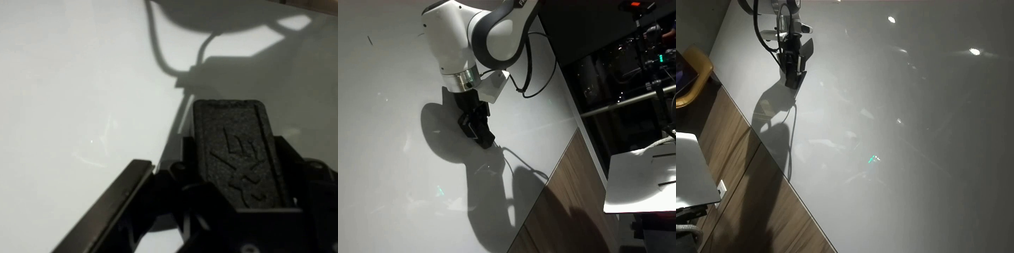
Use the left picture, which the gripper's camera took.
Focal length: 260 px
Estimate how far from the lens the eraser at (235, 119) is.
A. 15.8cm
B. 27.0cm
A
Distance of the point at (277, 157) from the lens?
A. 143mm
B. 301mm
A
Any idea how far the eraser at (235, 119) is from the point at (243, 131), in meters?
0.010m
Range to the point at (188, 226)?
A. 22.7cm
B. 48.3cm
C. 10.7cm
C
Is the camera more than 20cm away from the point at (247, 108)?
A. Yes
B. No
B
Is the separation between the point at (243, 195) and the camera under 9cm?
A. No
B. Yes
A
